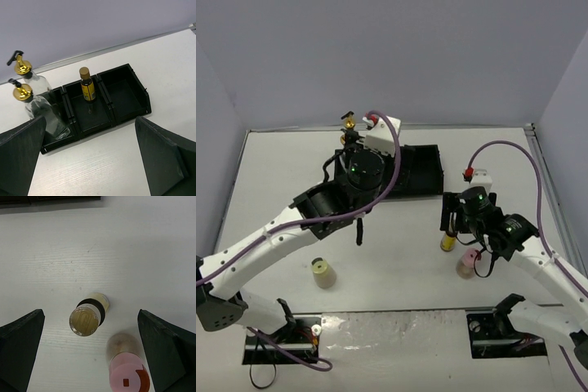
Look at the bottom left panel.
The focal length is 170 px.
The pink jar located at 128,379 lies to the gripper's right.
